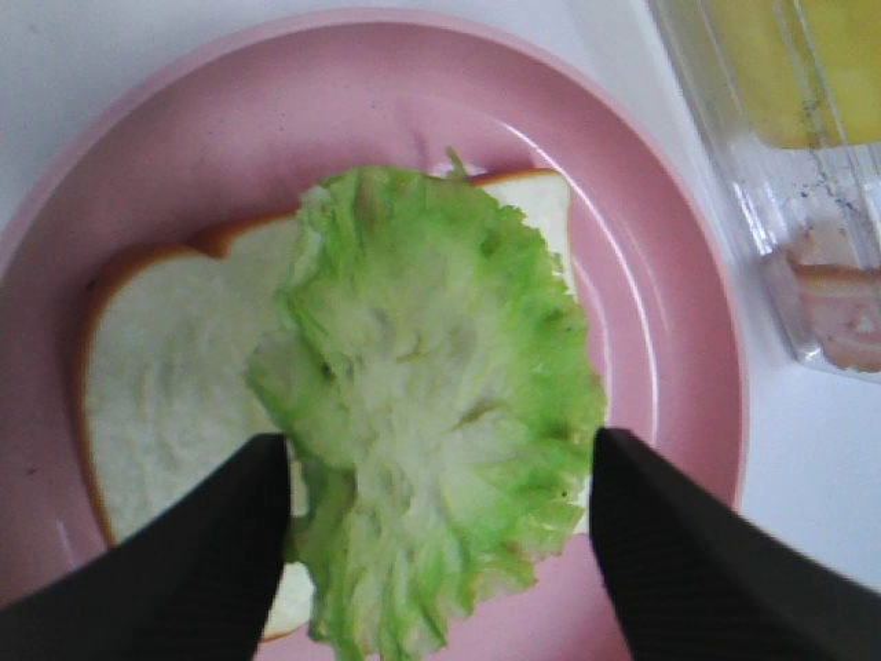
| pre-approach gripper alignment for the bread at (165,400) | left 0.056 m and up 0.003 m |
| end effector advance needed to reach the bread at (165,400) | 0.025 m |
